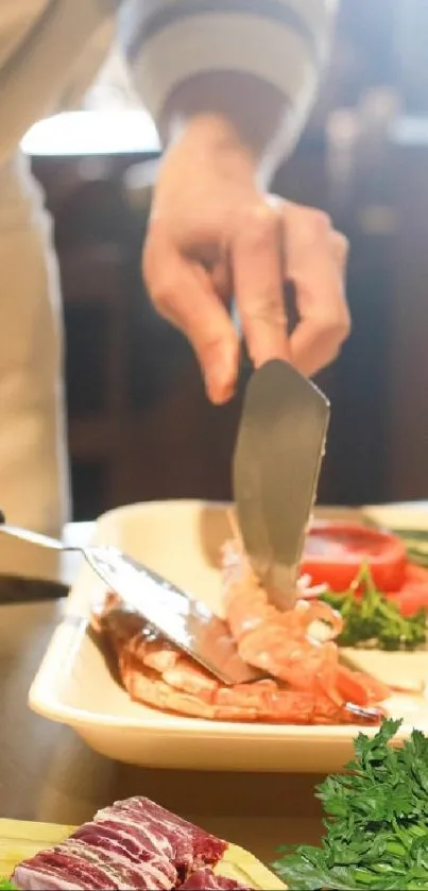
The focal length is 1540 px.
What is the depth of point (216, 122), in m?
1.084
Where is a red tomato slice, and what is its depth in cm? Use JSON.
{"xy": [351, 553], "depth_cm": 102.4}
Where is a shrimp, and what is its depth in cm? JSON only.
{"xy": [203, 690], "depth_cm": 80.2}
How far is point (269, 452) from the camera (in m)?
0.918
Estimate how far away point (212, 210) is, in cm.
104.1
